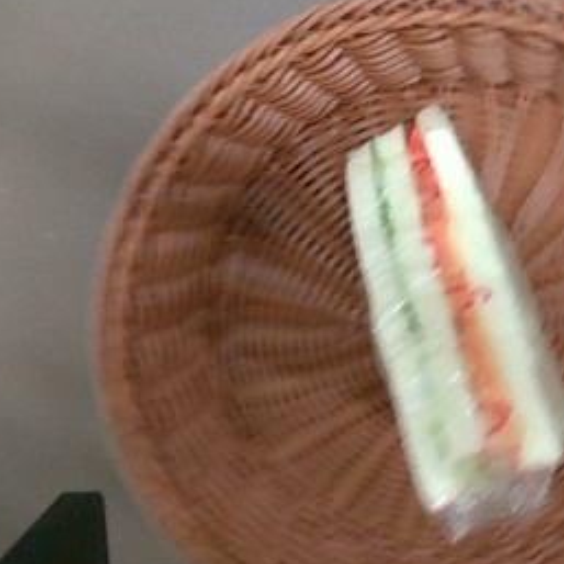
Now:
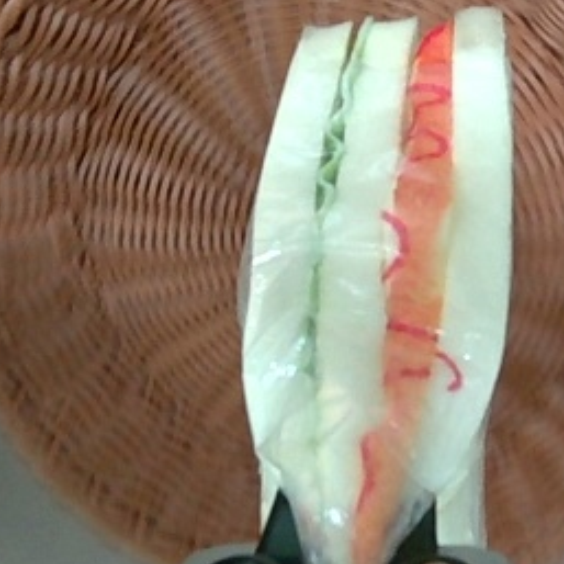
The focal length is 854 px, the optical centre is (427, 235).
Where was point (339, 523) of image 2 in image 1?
moved
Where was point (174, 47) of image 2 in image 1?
[259, 224]
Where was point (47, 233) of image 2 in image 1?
[210, 421]
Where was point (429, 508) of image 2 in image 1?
moved
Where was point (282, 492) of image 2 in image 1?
moved
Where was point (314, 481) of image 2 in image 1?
moved
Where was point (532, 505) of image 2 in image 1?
out of view
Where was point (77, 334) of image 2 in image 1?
[264, 497]
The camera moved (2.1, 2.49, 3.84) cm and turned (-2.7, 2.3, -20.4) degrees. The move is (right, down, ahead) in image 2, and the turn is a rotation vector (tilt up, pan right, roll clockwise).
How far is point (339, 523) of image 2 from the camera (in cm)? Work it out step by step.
In image 1: it moved, so can't triangulate
Estimated depth ≈ 12.9 cm
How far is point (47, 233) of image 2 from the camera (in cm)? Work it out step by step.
In image 1: (210, 421)
Lens distortion: small
With the camera's turn undone = (210, 421) rotated by (2.7, -2.3, 20.4) degrees = (131, 289)
Disparity in x = 131 - 47 = 84 px
Pixels from centre = 131 - 427 = -296 px
Depth = (focal length * move right - pixels from centre * move ahead) / disparity = (854 * 2.1 - (-296) * 3.84) / 84 = (1793.4 - (-1136.64)) / 84 = 2930.04 / 84 = 34.9 cm
